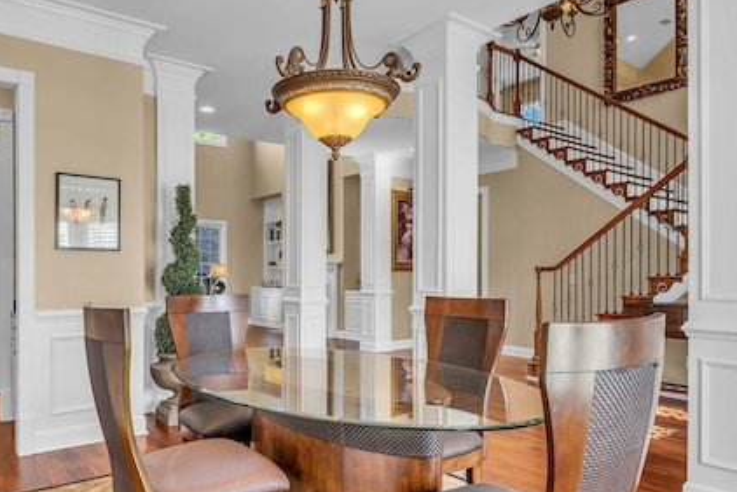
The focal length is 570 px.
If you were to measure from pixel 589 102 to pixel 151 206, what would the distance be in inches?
233

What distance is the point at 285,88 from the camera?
2325mm

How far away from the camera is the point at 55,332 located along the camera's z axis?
11.3 ft

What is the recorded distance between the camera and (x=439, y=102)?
3904 mm

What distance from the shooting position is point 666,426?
14.2 ft

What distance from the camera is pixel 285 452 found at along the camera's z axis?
1959 mm

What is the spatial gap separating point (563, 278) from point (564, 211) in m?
0.80

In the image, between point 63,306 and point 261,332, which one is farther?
point 261,332

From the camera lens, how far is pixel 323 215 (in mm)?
5442

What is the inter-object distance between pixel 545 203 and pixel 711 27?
449cm

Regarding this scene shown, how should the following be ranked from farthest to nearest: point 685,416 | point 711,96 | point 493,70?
point 493,70
point 685,416
point 711,96

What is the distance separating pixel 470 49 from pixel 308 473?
3.21 meters

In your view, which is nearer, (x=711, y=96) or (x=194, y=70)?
(x=711, y=96)

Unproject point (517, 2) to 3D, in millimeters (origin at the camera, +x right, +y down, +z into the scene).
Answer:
(920, -1531, 3767)

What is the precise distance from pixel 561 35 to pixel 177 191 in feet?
21.0

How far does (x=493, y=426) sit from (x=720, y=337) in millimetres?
1819

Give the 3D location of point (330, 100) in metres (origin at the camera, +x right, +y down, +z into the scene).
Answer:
(-0.16, -0.58, 2.28)

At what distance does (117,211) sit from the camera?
12.3 ft

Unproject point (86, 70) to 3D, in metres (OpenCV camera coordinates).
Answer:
(-1.91, -1.19, 3.68)

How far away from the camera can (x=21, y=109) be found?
339cm

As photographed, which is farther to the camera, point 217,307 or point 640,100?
point 640,100

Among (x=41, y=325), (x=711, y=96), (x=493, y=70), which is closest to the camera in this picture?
(x=711, y=96)

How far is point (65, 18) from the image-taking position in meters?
3.55
